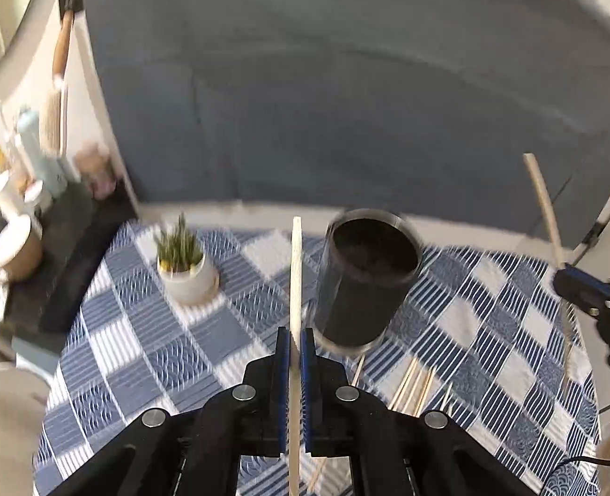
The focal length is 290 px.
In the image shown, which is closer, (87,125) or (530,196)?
(87,125)

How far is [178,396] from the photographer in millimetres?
304

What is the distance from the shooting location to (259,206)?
21.71 inches

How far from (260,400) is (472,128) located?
49.8cm

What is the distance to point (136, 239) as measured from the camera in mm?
473

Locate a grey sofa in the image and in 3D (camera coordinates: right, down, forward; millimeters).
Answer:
(364, 101), at (90, -219, 385)

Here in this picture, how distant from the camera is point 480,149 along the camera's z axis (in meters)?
0.419

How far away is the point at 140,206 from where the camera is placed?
1.811 ft

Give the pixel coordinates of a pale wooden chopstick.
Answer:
(296, 279)

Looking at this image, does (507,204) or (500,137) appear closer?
(500,137)

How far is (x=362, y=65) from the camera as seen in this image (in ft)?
1.126

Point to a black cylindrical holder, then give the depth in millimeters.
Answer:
(364, 284), 258 millimeters

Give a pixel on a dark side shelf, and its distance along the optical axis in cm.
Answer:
[59, 223], 40.3 cm

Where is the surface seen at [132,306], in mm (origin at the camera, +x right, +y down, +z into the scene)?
(-265, 88, 381)

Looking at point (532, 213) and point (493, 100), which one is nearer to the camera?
point (493, 100)

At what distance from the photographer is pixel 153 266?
17.13 inches

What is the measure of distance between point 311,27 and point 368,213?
265 mm

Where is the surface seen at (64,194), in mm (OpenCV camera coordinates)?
(-520, -128, 459)

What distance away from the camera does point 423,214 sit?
54.5 cm

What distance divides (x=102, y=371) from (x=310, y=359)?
14.96 inches

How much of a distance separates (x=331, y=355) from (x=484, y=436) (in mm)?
264

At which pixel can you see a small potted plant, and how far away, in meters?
[186, 265], 0.355 meters
